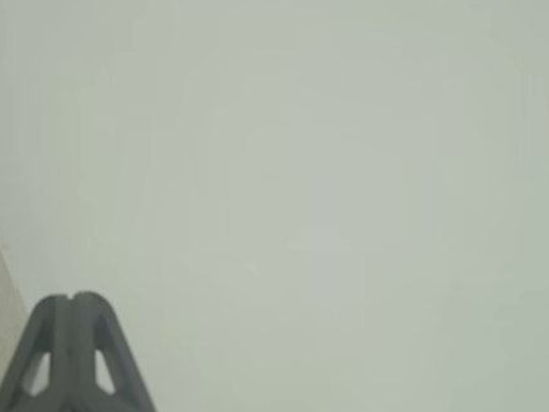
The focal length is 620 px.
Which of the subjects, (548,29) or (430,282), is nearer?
(548,29)

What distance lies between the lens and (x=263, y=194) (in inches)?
26.59

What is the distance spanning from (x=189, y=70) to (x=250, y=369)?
39.3cm

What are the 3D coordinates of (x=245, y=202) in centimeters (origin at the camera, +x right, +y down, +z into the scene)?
(-3.2, -0.5, 67.6)

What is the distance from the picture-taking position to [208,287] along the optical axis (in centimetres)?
72.4

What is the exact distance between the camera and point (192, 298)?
727 millimetres

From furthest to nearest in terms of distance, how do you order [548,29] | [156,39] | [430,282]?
[430,282] → [548,29] → [156,39]

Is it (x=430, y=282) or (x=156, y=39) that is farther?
(x=430, y=282)

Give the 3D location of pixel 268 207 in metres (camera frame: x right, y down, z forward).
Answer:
(-0.009, 0.001, 0.685)

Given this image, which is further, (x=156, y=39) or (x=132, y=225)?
(x=132, y=225)

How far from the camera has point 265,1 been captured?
0.580 m

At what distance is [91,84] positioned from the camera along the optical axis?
0.580m

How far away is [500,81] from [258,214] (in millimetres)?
251

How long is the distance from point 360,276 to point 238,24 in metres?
0.321

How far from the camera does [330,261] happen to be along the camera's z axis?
2.420 feet

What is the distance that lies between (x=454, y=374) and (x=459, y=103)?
371mm

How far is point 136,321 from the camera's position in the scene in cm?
72.1

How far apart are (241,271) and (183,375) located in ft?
0.569

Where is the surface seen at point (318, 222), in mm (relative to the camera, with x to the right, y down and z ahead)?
(44, 17, 708)

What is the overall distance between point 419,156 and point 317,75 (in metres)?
0.141

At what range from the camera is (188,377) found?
0.791 meters

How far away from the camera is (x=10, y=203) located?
624mm

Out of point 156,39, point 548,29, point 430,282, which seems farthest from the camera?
point 430,282
